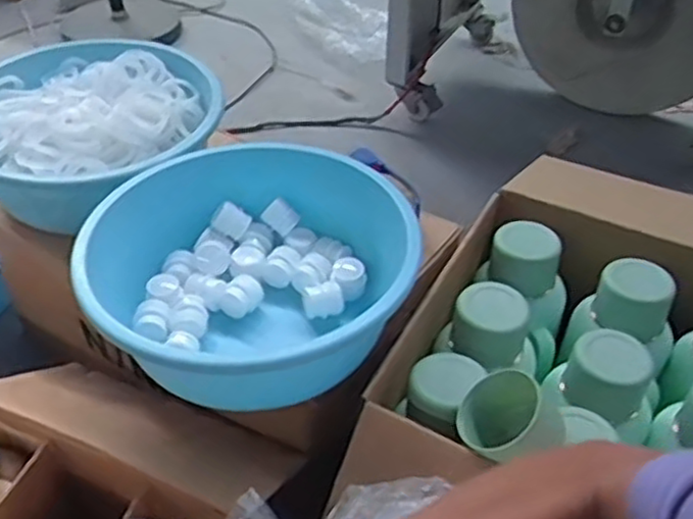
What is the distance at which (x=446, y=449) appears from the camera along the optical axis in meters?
0.690

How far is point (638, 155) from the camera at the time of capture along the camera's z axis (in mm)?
1588

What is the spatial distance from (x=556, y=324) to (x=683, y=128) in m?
0.961

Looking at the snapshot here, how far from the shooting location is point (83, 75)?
3.503ft

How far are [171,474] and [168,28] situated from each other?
1585mm

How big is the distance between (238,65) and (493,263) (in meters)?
1.284

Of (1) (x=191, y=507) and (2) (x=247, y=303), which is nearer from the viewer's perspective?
(1) (x=191, y=507)

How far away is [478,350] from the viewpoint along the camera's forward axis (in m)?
0.839

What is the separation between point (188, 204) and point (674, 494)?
70.0 cm

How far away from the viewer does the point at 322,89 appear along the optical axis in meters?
1.788

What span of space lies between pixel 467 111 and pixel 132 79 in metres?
0.907

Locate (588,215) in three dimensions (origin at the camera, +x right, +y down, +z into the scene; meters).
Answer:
(0.318, -0.058, 0.961)

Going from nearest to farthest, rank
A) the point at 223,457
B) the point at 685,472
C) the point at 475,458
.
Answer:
the point at 685,472
the point at 475,458
the point at 223,457

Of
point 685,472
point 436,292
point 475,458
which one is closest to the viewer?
point 685,472

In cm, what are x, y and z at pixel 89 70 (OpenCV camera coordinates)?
(-37.8, -27.7, 106.7)

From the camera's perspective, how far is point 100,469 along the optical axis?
75.2 centimetres

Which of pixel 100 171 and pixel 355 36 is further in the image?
pixel 355 36

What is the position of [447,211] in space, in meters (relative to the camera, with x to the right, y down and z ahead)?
(0.223, -0.106, 1.614)

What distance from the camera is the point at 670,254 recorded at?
0.913 meters

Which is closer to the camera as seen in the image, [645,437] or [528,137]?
[645,437]

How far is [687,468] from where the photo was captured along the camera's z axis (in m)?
0.332

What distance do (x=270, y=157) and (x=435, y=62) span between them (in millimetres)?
1186

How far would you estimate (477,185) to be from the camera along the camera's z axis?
1622 mm
